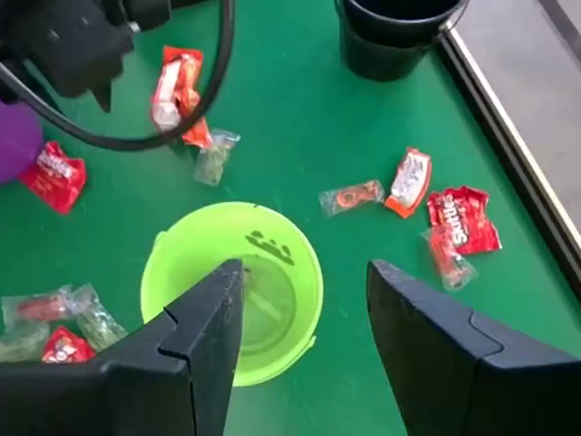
Which one is more in the foreground, the green cup at (277, 303) or the spot at (437, 354)?
spot at (437, 354)
I want to know how far the spot at (423, 417) is from the camera. Answer in cm. Roughly is fine. Leave out the unit.
8
Depth-wise, which is further back, the spot at (429, 29) or the spot at (197, 304)?
spot at (429, 29)
